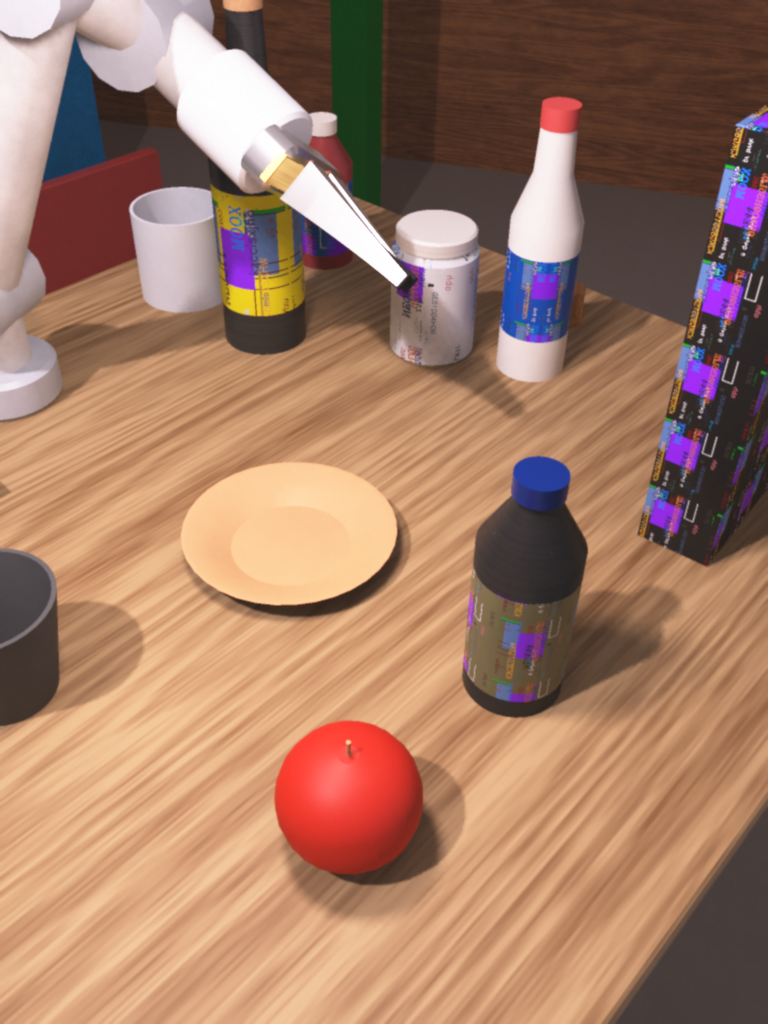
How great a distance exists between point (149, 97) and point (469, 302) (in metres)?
3.472

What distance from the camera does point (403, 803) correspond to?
497mm

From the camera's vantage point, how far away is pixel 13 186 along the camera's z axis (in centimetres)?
70.6

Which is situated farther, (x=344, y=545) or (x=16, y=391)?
(x=16, y=391)

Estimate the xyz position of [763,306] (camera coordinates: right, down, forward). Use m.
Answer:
(0.221, -0.120, 0.586)

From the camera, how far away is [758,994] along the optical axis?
1.413m

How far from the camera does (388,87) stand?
11.794ft

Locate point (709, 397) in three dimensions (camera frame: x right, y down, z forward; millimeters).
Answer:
(207, -73, 639)

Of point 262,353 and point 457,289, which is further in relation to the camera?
point 262,353

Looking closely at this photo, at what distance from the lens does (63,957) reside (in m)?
0.493

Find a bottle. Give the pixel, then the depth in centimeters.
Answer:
[543, 253], 81.1 centimeters

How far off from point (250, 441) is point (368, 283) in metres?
0.288

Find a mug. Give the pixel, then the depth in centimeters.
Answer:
(177, 249), 93.3 centimeters

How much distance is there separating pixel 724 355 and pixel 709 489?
0.100 metres

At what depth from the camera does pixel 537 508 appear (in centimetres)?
52.2

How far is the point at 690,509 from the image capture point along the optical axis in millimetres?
694

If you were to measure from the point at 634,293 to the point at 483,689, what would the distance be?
2.579 metres

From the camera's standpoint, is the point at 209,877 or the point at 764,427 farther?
the point at 764,427

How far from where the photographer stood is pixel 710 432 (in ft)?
2.140
